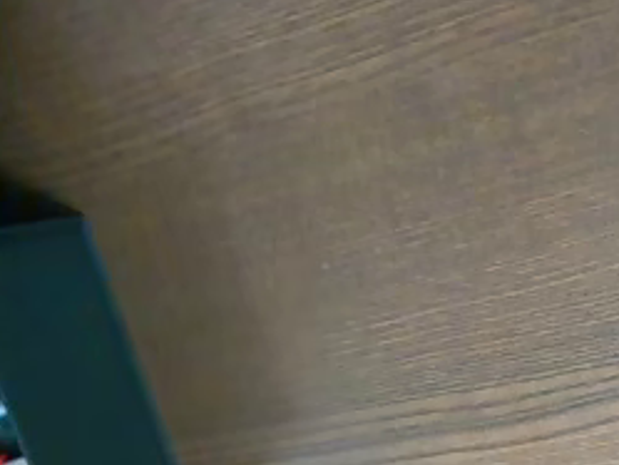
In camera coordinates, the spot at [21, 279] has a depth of 36cm.
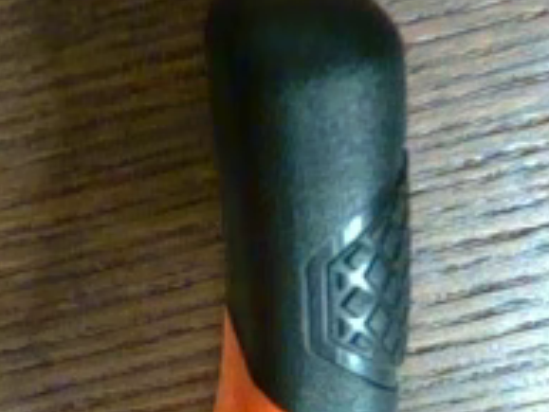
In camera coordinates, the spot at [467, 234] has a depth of 8cm.
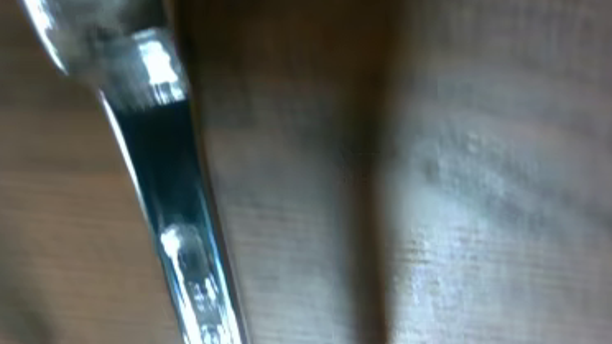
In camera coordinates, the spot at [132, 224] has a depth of 8cm.
